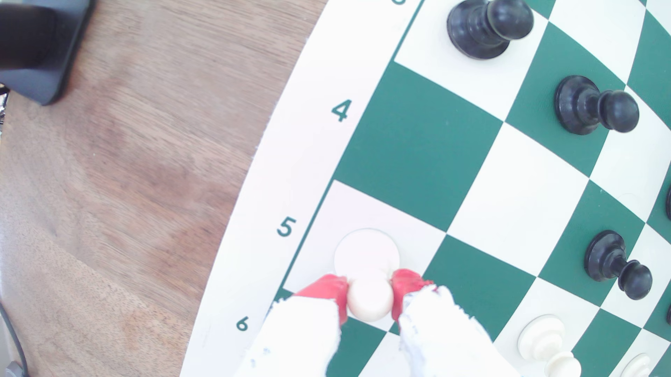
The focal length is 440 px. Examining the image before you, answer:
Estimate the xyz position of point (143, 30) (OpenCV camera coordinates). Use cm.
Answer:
(-6.5, -5.2, 11.0)

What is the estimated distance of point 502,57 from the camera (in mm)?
113

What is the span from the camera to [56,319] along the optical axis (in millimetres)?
137

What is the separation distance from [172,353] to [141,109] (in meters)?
0.088

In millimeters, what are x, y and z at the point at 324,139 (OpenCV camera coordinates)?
(-8, -16, 118)

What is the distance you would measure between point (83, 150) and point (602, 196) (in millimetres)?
177

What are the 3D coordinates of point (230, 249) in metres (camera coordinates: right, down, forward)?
(-0.037, 0.016, 0.126)

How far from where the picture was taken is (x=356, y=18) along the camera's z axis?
0.360 ft

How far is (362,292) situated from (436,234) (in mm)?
30

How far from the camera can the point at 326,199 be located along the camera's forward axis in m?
0.122

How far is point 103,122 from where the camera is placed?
11.7cm

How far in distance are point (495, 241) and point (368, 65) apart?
0.065 m

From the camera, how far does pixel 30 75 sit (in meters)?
0.106

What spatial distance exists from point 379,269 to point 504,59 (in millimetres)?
72

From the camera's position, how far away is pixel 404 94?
0.115 meters

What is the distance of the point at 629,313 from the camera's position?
13.6 centimetres

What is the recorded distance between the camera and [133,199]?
0.123 metres

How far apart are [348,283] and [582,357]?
0.348 feet
